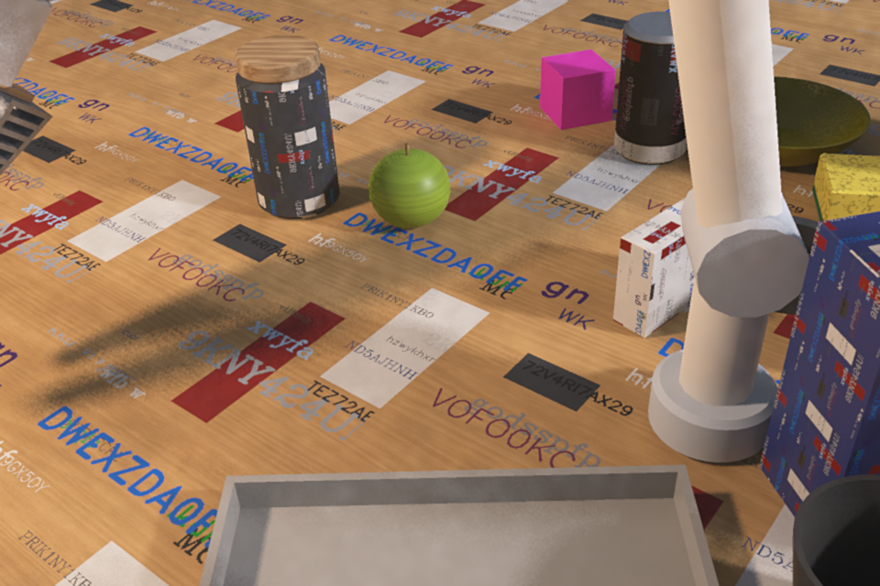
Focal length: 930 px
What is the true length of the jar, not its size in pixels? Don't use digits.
One hundred forty-nine millimetres.

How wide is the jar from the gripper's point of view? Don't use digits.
Seventy millimetres.

